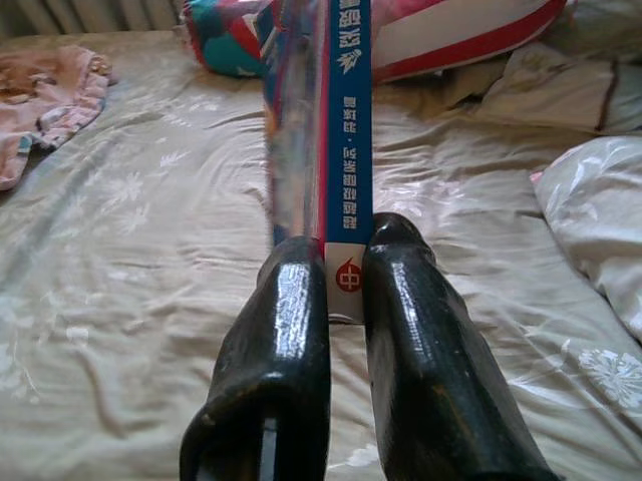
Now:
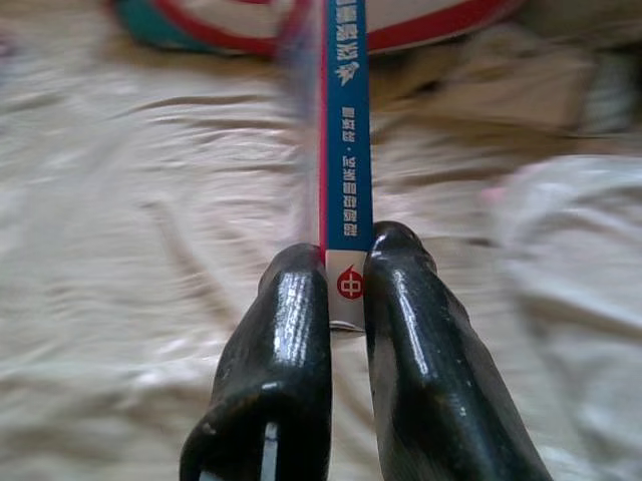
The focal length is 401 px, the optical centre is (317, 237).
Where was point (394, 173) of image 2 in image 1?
[447, 166]
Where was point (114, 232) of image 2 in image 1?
[222, 211]
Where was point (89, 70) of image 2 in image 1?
[178, 95]
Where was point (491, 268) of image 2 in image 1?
[540, 232]
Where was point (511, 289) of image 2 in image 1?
[561, 244]
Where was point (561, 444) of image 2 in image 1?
[611, 348]
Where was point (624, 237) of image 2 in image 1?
out of view
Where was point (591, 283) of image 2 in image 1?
[628, 225]
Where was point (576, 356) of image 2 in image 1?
[619, 281]
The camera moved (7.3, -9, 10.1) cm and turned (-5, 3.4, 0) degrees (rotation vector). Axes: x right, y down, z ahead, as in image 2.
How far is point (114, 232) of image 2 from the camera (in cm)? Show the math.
Same point in image 1: (222, 211)
Lens distortion: small
With the camera's turn undone = (222, 211) rotated by (5, -3.4, 0) degrees = (195, 175)
Shift in x = 195 - 114 = 81 px
Pixels from centre = 195 - 317 = -122 px
Depth = (focal length * move right - pixels from centre * move ahead) / shift = (401 * 7.3 - (-122) * 10.1) / 81 = (2927.3 - (-1232.2)) / 81 = 4159.5 / 81 = 51.4 cm
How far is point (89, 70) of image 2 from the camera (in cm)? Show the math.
Same point in image 1: (178, 95)
Lens distortion: small
With the camera's turn undone = (178, 95) rotated by (5, -3.4, 0) degrees = (145, 50)
Shift in x = 145 - 89 = 56 px
Pixels from centre = 145 - 317 = -172 px
Depth = (focal length * move right - pixels from centre * move ahead) / shift = (401 * 7.3 - (-172) * 10.1) / 56 = (2927.3 - (-1737.2)) / 56 = 4664.5 / 56 = 83.3 cm
